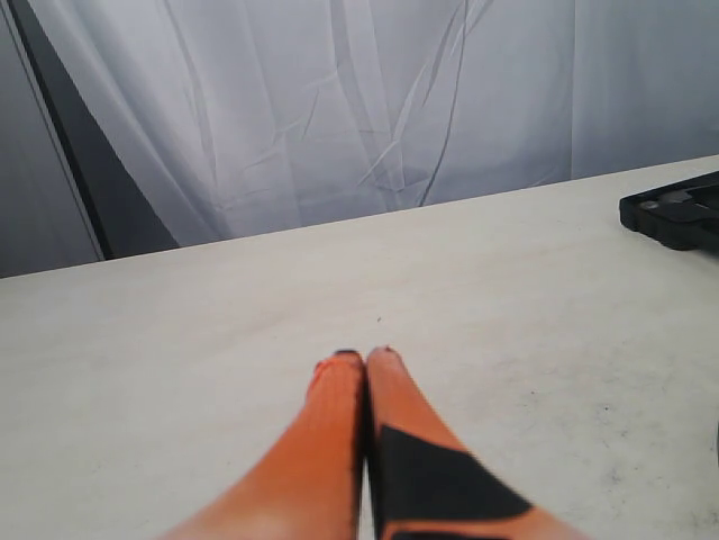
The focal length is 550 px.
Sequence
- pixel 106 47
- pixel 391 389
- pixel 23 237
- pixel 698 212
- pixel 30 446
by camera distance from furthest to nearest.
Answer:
pixel 23 237 > pixel 106 47 > pixel 698 212 > pixel 30 446 > pixel 391 389

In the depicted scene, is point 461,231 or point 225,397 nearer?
point 225,397

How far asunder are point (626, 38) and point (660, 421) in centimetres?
52.7

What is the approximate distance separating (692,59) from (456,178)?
34.0 cm

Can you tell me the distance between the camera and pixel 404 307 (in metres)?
0.518

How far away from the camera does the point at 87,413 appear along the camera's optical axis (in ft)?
1.457

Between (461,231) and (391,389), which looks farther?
(461,231)

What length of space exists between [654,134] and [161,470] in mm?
752

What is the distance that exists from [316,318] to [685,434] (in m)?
0.304

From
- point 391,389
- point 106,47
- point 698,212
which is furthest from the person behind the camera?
point 106,47

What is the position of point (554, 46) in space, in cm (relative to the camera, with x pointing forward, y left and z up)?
(70.1, -24.8, 24.9)

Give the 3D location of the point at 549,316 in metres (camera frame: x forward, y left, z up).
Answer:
(0.478, -0.166, -0.062)

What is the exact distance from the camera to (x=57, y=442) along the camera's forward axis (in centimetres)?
41.8

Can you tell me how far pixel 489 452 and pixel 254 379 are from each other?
0.195 m

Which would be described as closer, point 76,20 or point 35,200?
point 76,20

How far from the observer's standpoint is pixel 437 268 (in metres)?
0.573

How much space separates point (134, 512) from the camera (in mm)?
358

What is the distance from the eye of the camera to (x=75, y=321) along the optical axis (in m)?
0.574

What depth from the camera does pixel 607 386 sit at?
1.317ft

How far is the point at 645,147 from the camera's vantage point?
0.795m

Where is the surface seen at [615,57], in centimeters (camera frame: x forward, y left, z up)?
(72.0, -33.2, 24.1)

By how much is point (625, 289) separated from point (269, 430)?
330 mm

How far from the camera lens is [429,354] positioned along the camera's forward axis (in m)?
0.453
